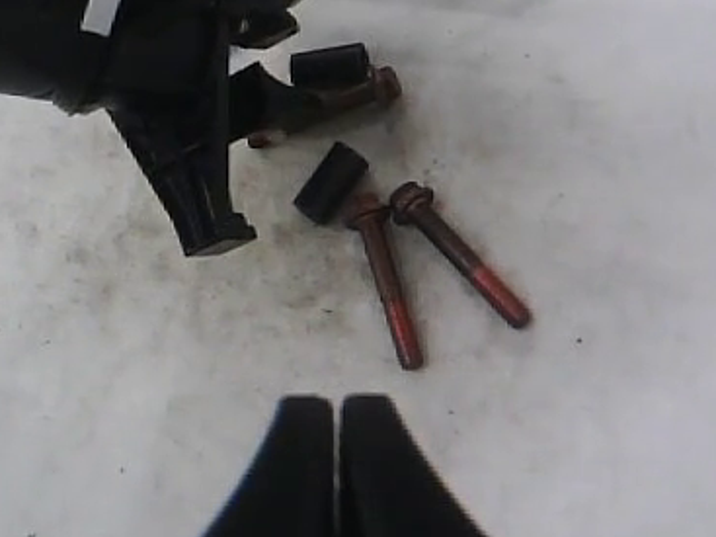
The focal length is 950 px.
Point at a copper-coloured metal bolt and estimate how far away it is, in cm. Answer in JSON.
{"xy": [408, 202], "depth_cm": 38.8}
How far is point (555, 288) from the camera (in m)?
0.369
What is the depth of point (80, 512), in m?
0.403
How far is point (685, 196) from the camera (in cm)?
36.4
